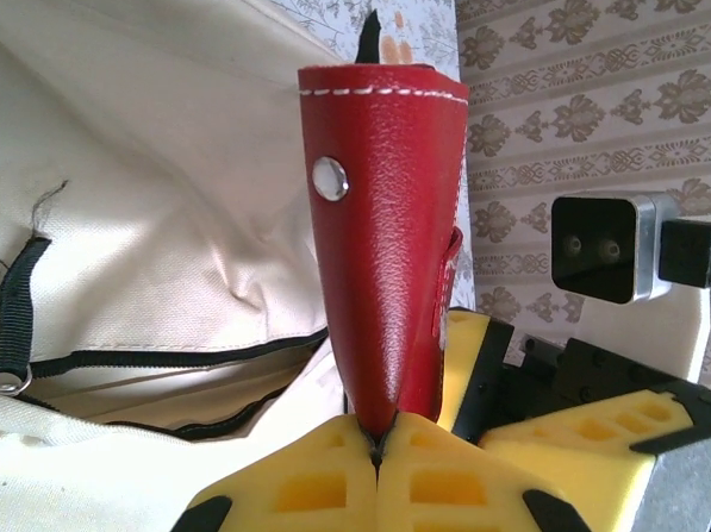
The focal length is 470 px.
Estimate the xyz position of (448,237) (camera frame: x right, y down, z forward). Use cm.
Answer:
(1.7, -0.5, 8.5)

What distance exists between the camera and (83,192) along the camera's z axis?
0.543ft

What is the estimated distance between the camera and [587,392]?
0.18 m

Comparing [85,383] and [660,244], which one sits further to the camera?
[85,383]

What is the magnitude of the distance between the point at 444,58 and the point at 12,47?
0.61m

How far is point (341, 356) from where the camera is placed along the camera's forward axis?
0.08 meters

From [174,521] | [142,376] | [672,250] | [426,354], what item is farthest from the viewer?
[174,521]

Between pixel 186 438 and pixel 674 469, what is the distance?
19.1 centimetres

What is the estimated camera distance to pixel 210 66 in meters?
0.24

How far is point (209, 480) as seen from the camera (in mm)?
278

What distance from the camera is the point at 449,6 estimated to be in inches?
27.25

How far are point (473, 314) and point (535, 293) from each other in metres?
0.57

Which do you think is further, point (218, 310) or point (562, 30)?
point (562, 30)

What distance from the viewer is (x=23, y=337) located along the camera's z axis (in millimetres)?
161

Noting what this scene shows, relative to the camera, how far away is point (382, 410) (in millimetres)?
78

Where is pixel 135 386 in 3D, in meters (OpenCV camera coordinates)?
(-0.104, 0.057, 0.219)

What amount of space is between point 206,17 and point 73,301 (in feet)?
0.52

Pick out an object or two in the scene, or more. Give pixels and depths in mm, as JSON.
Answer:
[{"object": "wallet", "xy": [387, 236], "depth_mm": 71}]
